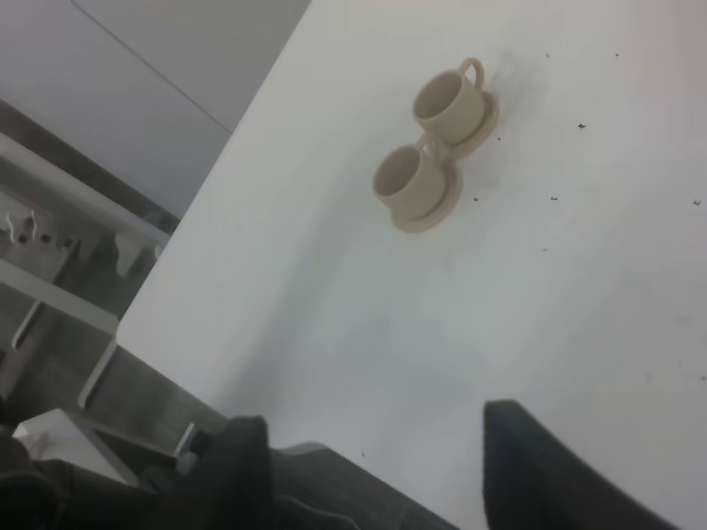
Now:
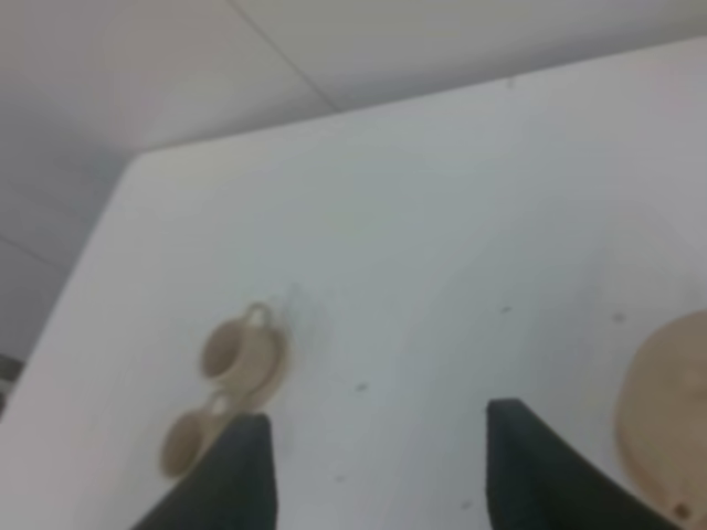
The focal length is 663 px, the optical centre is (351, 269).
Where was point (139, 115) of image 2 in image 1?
out of view
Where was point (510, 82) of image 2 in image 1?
out of view
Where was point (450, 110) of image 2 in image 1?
out of view
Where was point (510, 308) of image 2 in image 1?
out of view
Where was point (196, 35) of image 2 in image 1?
out of view
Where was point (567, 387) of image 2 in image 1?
out of view
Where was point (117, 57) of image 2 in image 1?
out of view
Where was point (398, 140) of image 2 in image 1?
out of view
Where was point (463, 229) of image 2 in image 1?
out of view
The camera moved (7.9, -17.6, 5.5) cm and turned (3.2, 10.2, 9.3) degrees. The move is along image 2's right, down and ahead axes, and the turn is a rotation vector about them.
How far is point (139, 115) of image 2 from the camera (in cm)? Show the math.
Same point in image 1: out of view, so can't triangulate
Estimated depth ≈ 75.9 cm
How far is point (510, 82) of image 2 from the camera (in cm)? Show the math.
Same point in image 1: out of view, so can't triangulate
Estimated depth ≈ 54.2 cm
